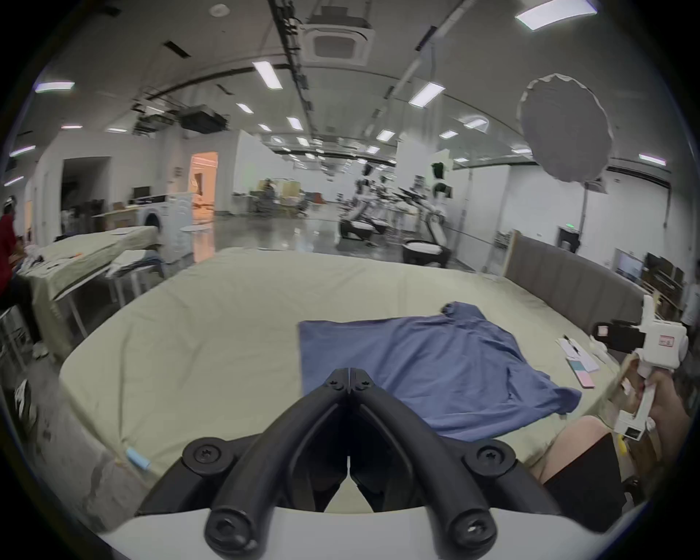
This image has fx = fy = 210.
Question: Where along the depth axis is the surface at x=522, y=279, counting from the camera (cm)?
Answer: Approximately 111.1cm

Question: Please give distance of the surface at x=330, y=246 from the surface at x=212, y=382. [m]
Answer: Approximately 3.331m

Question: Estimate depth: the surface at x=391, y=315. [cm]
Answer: Approximately 62.7cm

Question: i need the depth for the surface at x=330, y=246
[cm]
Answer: Approximately 353.5cm

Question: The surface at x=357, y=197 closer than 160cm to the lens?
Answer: No

